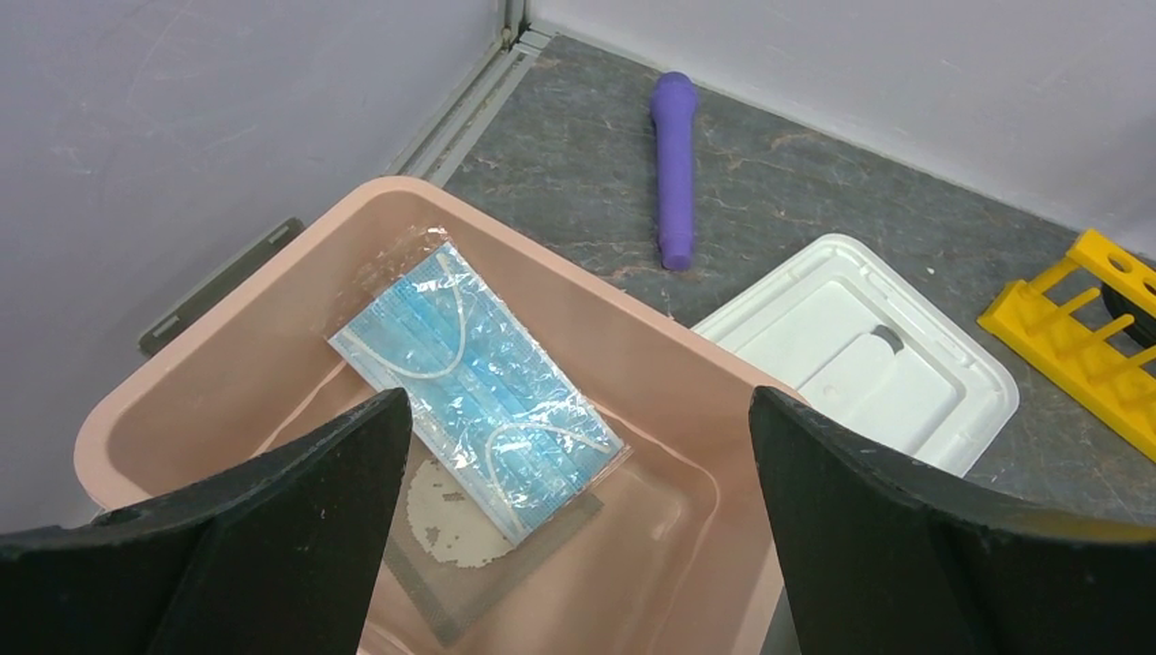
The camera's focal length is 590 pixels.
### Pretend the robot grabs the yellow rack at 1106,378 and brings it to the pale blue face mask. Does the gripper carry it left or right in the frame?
Left.

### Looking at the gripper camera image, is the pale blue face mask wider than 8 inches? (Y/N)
N.

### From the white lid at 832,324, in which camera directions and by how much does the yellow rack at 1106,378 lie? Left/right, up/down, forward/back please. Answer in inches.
Right: 9.9 inches / down: 1.9 inches / forward: 0.2 inches.

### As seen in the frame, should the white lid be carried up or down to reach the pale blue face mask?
Down.

